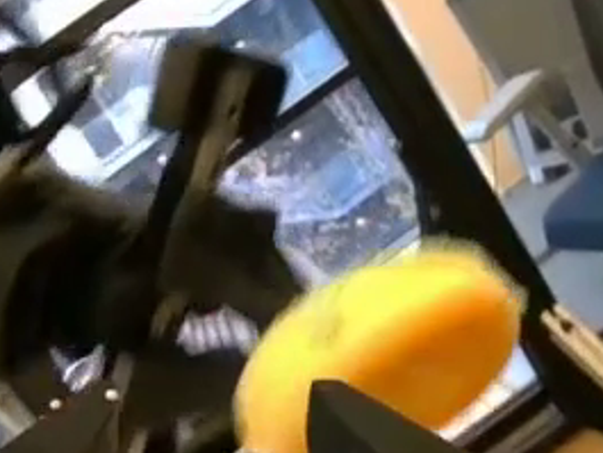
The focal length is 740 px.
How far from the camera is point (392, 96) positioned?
609 mm

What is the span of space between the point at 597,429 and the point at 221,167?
1.785ft

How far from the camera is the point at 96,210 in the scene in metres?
0.263

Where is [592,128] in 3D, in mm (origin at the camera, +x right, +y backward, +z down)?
(862, -2481, -291)

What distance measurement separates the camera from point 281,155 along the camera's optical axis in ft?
11.561

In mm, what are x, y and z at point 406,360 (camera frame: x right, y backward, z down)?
(25, -193, 34)

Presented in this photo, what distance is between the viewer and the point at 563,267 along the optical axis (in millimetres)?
1952

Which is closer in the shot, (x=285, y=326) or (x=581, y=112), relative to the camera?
(x=285, y=326)

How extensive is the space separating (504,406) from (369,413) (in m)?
0.689

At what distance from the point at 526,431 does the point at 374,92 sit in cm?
33.6

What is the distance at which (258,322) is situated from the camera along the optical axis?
0.244 metres

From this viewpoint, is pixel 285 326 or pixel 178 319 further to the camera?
pixel 178 319

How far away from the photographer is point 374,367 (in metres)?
0.188

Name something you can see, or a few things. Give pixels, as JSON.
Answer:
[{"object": "orange toy ring", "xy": [376, 349]}]

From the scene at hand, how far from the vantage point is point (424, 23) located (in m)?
2.590

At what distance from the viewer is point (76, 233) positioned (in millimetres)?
249

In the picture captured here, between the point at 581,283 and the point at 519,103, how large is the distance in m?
0.539

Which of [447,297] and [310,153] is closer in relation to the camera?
[447,297]
